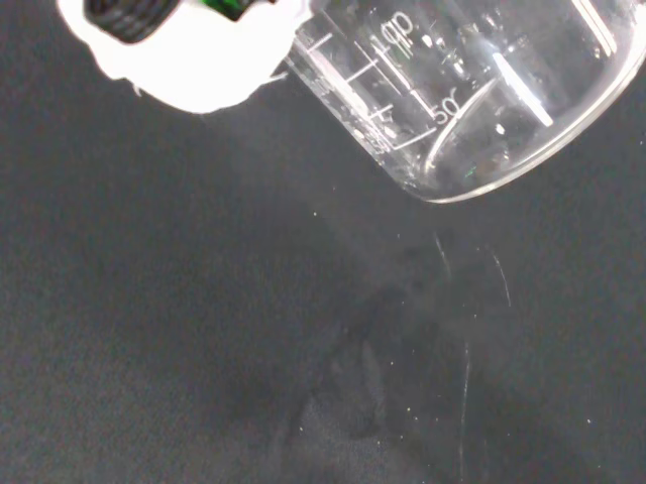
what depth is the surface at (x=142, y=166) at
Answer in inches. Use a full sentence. The surface at (x=142, y=166) appears at a camera distance of 10.0 in.
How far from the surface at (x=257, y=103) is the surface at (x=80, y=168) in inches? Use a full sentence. The segment joining the surface at (x=80, y=168) and the surface at (x=257, y=103) has a length of 3.1 in.
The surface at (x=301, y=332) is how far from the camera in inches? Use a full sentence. The camera is separated from the surface at (x=301, y=332) by 11.0 in.
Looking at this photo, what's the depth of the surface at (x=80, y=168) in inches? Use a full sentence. Measured from the camera, the surface at (x=80, y=168) is 9.6 in away.
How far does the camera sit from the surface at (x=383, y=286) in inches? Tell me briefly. The surface at (x=383, y=286) is at a depth of 11.6 in.
